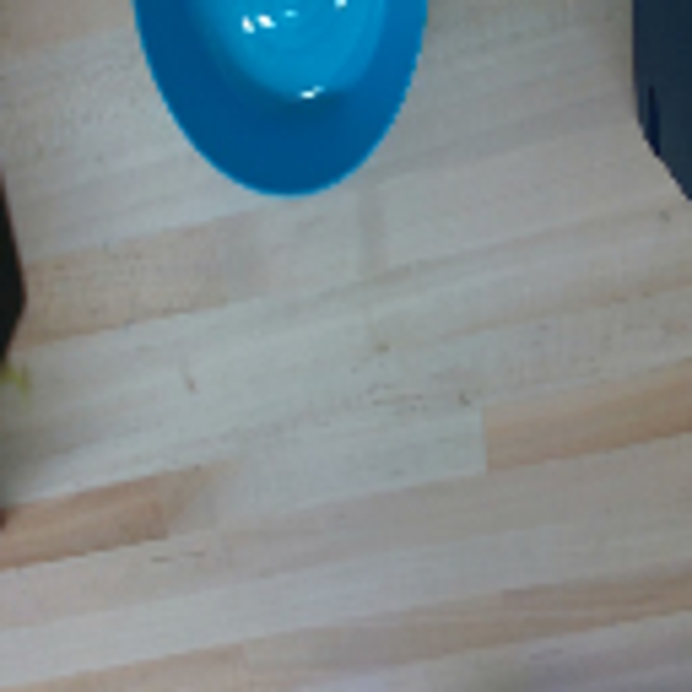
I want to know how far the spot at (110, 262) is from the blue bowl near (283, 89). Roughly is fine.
11 cm

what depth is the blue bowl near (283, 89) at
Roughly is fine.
32 cm

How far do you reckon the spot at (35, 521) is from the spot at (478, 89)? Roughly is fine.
32 cm

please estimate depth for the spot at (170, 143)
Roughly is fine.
33 cm

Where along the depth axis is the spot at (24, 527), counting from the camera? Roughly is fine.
41 cm

